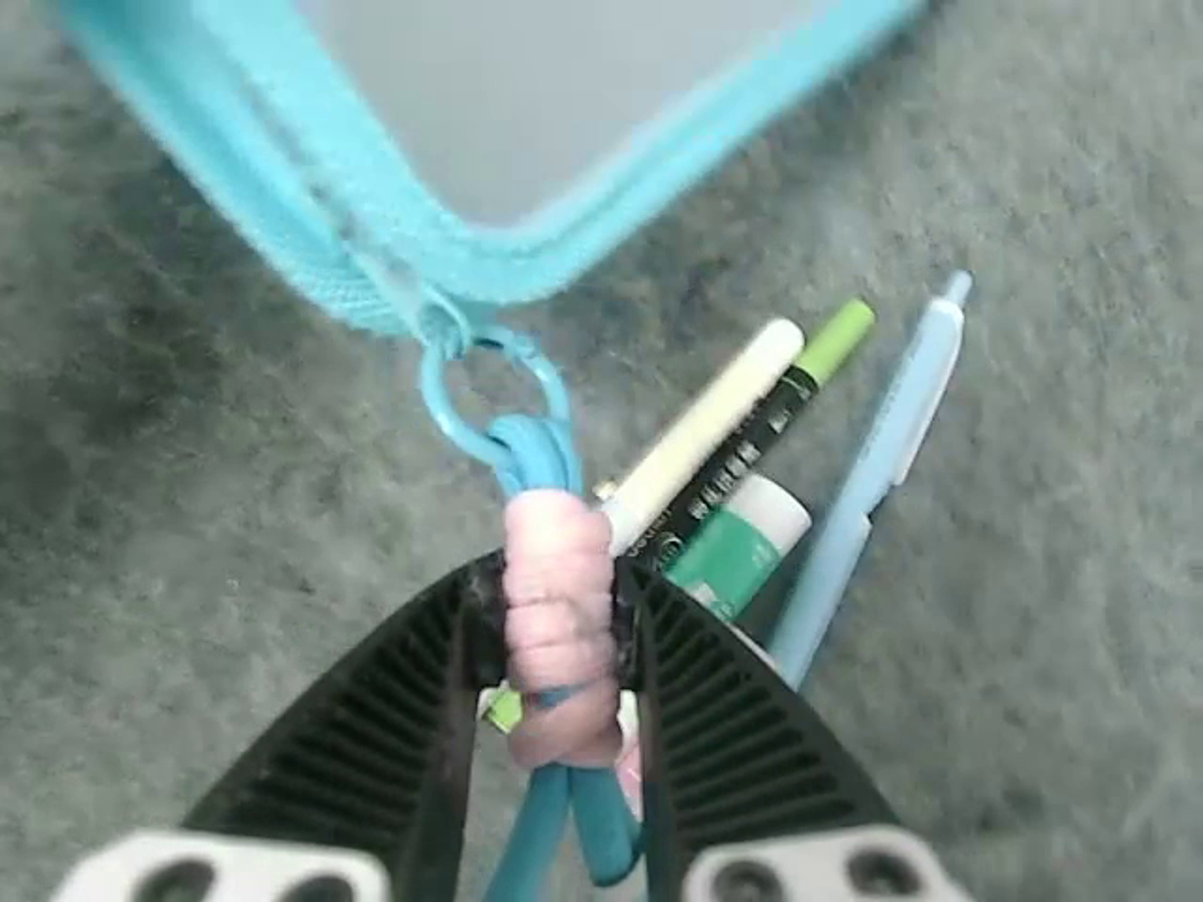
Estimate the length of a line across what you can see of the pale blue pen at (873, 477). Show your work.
Actual span ≈ 1.2 cm
Edges: (851, 466), (892, 486)
Span in pixels = √((892 - 851)² + (486 - 466)²) = 46 px
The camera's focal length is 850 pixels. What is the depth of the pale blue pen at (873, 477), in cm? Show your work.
Depth = focal length · actual span / span in pixels = 850 · 1.2 / 46 = 22.2 cm
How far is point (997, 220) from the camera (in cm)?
23.8
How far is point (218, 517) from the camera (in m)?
0.198
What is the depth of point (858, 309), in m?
0.224
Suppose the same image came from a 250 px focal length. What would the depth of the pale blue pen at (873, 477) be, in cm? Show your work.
Depth = focal length · actual span / span in pixels = 250 · 1.2 / 46 = 6.5 cm
